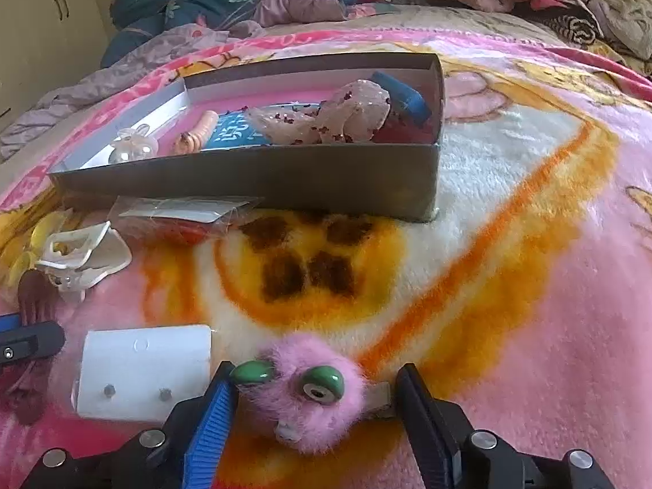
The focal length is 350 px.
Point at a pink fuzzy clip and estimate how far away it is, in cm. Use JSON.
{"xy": [303, 392], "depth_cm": 10.5}
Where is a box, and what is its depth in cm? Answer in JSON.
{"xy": [337, 178], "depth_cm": 16.0}
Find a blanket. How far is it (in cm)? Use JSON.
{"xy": [584, 294], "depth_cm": 11.8}
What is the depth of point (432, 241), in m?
0.155
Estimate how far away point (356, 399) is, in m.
0.107
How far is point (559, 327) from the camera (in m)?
0.114
